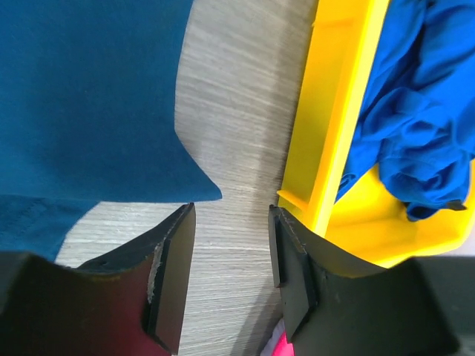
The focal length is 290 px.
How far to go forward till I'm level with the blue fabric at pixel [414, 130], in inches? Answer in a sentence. For the fingertips to be even with the blue fabric at pixel [414, 130], the arm must advance 3.9in.
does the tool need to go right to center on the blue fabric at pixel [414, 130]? yes
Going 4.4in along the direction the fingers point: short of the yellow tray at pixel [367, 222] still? no
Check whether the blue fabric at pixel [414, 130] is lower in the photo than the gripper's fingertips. No.
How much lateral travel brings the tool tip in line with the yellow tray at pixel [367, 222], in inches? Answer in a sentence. To line the gripper up with the yellow tray at pixel [367, 222], it needs to move 5.8in right.
